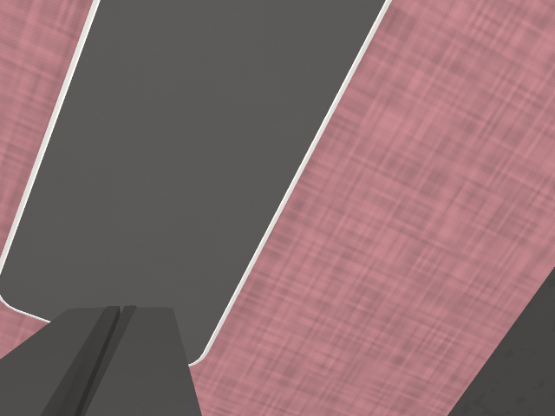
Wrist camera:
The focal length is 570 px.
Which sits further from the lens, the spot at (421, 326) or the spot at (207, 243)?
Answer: Probably the spot at (421, 326).
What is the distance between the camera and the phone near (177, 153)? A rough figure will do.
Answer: Estimated at 0.17 m.
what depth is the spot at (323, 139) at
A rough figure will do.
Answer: The camera is 0.18 m from the spot at (323, 139).
